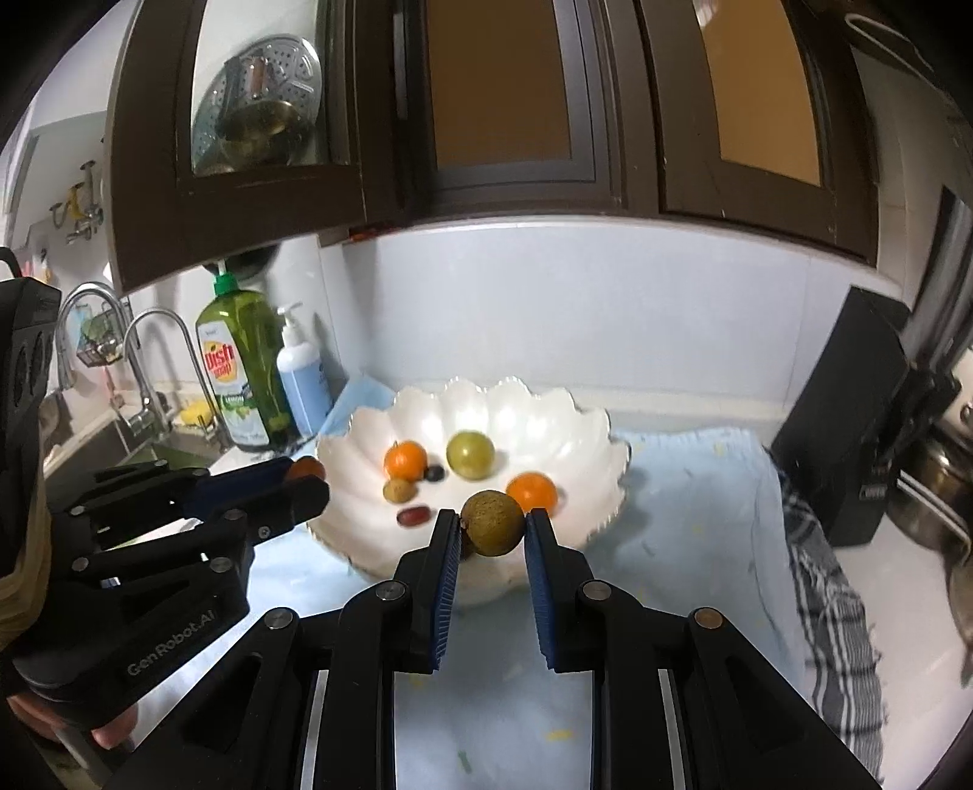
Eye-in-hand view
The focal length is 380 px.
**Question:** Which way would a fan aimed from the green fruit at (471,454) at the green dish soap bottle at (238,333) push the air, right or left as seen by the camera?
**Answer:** Left

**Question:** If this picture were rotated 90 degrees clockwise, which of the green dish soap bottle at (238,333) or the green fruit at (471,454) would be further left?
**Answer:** The green fruit

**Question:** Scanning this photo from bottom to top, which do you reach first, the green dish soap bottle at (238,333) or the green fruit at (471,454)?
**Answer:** The green fruit

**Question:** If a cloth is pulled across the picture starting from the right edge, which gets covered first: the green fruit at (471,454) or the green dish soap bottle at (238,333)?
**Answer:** The green fruit

